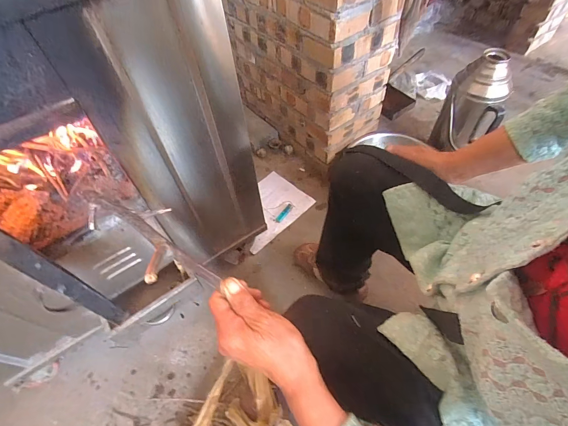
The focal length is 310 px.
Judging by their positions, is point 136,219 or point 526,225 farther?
point 136,219

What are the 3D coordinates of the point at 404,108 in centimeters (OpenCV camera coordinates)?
(44.1, -38.2, 112.3)

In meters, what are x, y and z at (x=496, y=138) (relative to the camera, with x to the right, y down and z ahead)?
(0.303, -0.106, 0.437)

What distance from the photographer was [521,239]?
0.261 meters

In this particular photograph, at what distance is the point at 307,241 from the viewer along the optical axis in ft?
3.066

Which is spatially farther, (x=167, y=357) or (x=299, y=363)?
(x=167, y=357)

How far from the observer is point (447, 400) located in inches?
13.05

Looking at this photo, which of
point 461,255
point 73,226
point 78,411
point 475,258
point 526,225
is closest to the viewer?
point 526,225

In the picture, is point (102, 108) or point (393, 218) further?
point (393, 218)

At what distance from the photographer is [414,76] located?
4.191 feet

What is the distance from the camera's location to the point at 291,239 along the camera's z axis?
940mm

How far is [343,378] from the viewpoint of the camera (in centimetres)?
37.2

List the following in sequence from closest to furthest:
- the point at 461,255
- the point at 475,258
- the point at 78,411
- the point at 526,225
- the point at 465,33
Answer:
1. the point at 526,225
2. the point at 475,258
3. the point at 461,255
4. the point at 78,411
5. the point at 465,33

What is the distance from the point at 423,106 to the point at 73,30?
1212 mm

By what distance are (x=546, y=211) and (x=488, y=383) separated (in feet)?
0.502

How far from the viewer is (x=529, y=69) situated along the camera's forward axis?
4.298 ft

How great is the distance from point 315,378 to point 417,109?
3.967ft

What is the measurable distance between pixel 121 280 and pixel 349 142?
2.530 ft

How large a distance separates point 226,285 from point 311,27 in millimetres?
681

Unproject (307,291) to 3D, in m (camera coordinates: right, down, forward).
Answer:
(0.064, 0.213, 0.836)

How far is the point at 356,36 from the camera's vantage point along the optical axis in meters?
0.729

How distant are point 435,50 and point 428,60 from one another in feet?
0.235

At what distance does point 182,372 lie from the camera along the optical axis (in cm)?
73.5
